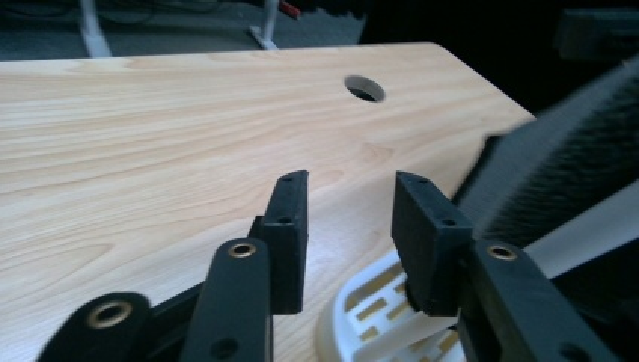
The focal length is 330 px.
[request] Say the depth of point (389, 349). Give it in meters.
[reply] 0.12 m.
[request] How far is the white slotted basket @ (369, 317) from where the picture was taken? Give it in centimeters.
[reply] 18 cm.
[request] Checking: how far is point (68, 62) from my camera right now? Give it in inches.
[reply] 10 in.
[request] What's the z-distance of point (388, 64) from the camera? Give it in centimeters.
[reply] 43 cm.
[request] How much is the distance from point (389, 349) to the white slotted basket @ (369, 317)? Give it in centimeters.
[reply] 5 cm.
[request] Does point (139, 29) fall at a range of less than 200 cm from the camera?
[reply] Yes.
